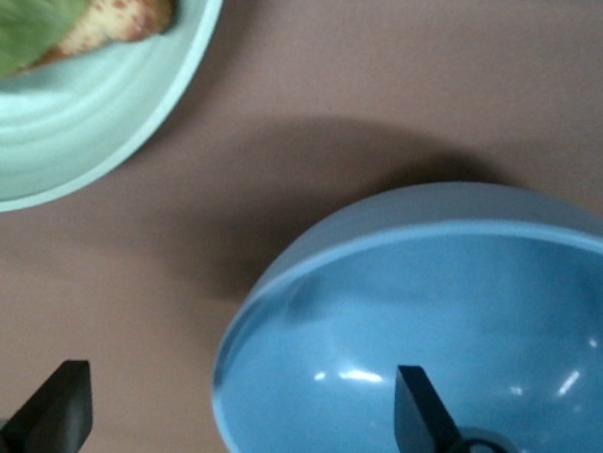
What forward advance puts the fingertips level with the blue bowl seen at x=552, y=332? 1.1 centimeters
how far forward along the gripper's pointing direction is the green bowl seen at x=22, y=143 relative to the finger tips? 0.9 centimeters
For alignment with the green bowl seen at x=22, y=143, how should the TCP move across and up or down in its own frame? left by 7.2 centimeters, up by 7.9 centimeters
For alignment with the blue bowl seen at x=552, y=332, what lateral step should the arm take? right by 10.4 centimeters
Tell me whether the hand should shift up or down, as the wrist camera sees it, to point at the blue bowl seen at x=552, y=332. up
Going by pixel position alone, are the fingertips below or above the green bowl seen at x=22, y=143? below
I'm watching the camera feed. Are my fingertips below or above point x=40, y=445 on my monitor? above
